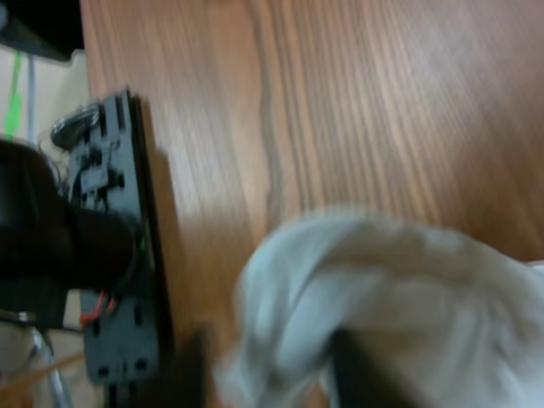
What is the distance between the camera and the surface at x=425, y=50?
27.5 cm
closer to camera: the surface at x=126, y=269 or the surface at x=536, y=320?
the surface at x=536, y=320
I want to know how far the surface at x=236, y=201 is from the camera.
30.2 cm
please estimate depth for the surface at x=374, y=163
27.2 cm
What distance separates the surface at x=126, y=269 from the surface at x=425, y=50?
28.2 cm
Compute the depth of the surface at x=152, y=179 in camera coordinates.
33.2 cm
Depth of the surface at x=306, y=66 from the viewer?
30.4 cm
